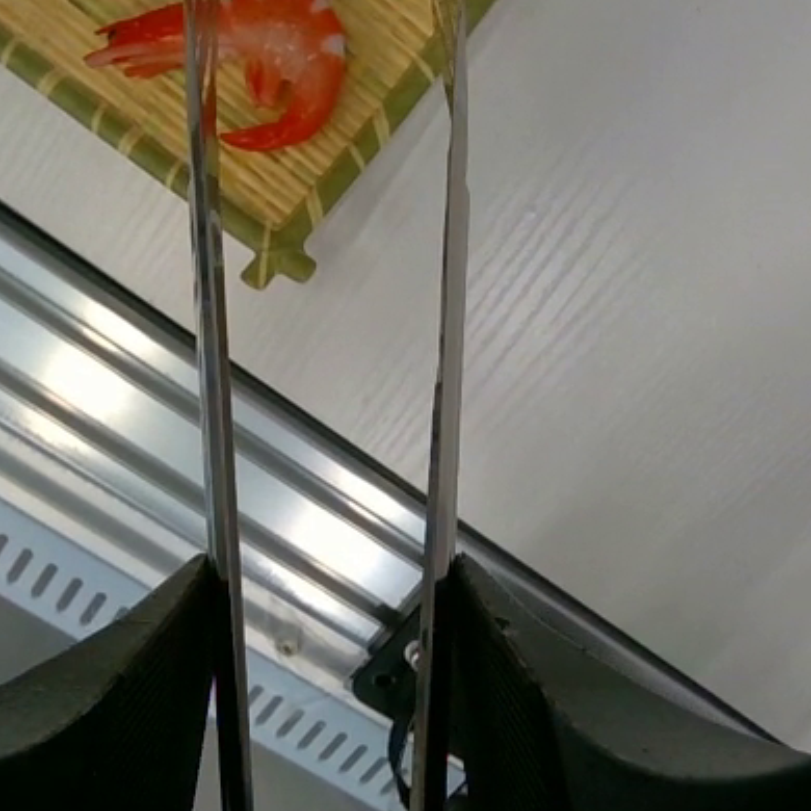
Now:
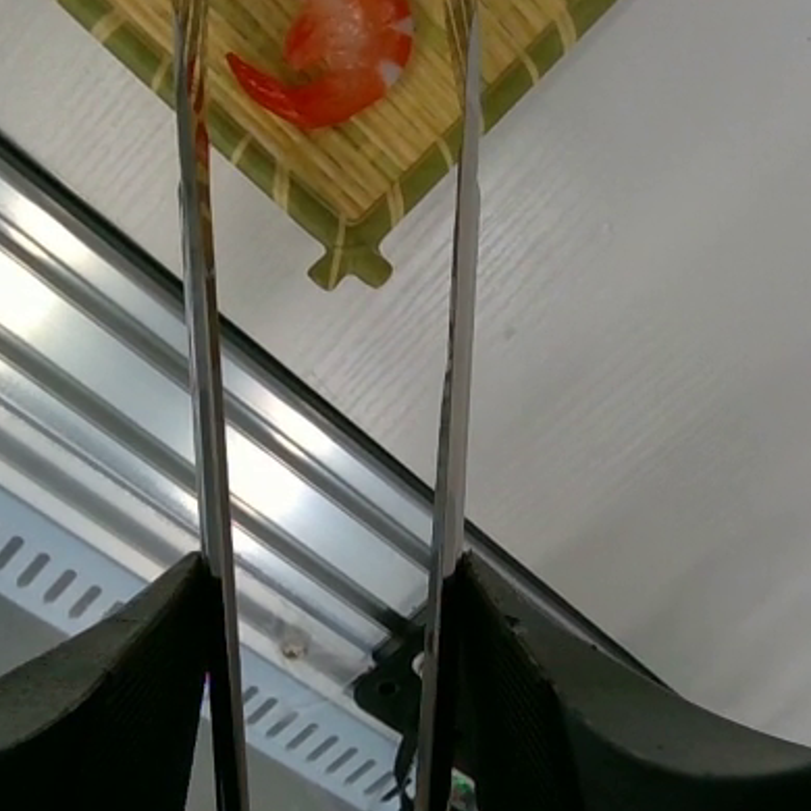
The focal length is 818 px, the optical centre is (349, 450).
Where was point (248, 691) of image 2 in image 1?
[253, 691]
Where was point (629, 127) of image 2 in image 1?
[535, 114]
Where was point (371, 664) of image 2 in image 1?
[366, 657]
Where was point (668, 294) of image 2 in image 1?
[602, 268]
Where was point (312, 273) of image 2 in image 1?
[244, 276]
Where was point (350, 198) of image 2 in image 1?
[274, 206]
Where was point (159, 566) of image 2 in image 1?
[159, 571]
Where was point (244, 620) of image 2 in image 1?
[241, 620]
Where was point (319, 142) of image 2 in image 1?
[244, 161]
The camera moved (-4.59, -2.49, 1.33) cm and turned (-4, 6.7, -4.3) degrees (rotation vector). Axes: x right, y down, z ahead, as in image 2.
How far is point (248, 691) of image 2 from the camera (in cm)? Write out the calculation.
In image 1: (253, 691)
Lens distortion: small
Without the rotation = (253, 691) rotated by (4, -6.7, 4.3) degrees = (141, 623)
Disparity in x = 141 - 248 = -107 px
Pixels from centre = 141 - 349 = -208 px
Depth = (focal length * move right - pixels from centre * move ahead) / disparity = (818 * (-4.59) - (-208) * 1.33) / (-107) = (-3754.62 - (-276.64)) / (-107) = -3477.98 / (-107) = 32.5 cm
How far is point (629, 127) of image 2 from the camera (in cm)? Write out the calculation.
In image 1: (535, 114)
Lens distortion: small
Without the rotation = (535, 114) rotated by (4, -6.7, 4.3) degrees = (468, 65)
Disparity in x = 468 - 629 = -161 px
Pixels from centre = 468 - 349 = 119 px
Depth = (focal length * move right - pixels from centre * move ahead) / disparity = (818 * (-4.59) - 119 * 1.33) / (-161) = (-3754.62 - 158.27) / (-161) = -3912.89 / (-161) = 24.3 cm
